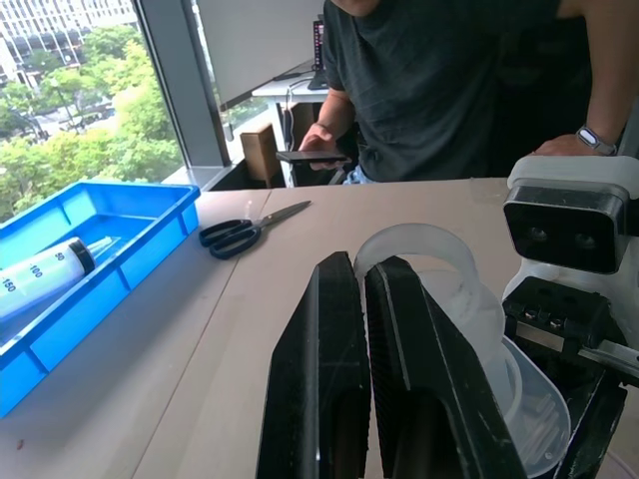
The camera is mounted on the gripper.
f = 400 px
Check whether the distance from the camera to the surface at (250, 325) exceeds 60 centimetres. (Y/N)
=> N
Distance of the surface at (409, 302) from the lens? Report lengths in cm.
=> 7.3 centimetres
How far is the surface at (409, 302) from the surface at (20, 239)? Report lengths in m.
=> 0.601 metres
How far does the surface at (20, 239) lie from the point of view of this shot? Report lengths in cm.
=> 51.1 centimetres
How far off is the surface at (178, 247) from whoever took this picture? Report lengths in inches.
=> 20.6 inches
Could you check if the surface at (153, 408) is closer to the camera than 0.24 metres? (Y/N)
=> N
